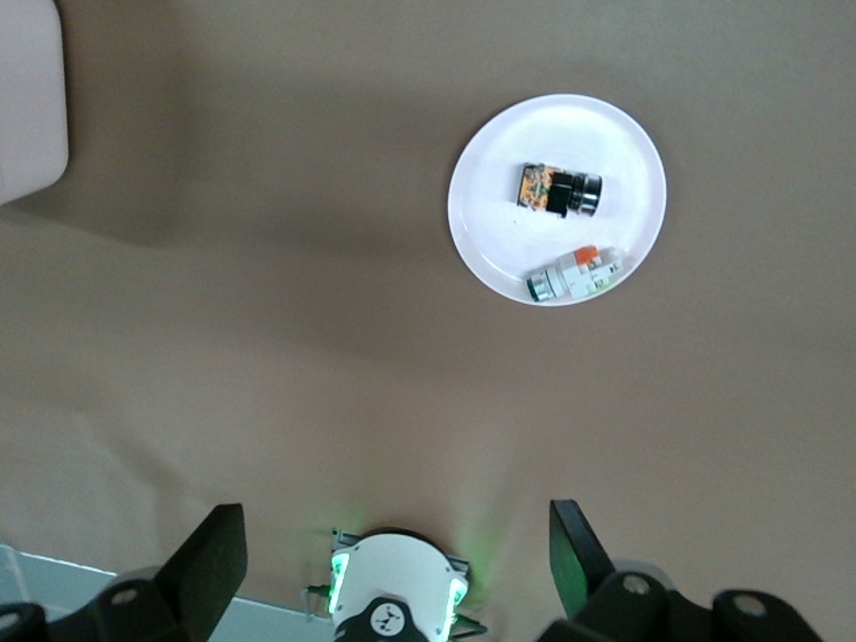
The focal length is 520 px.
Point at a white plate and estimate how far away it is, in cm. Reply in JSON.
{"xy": [571, 133], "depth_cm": 42.9}
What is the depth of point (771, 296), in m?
0.473
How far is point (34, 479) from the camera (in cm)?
74.2
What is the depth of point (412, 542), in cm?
67.3
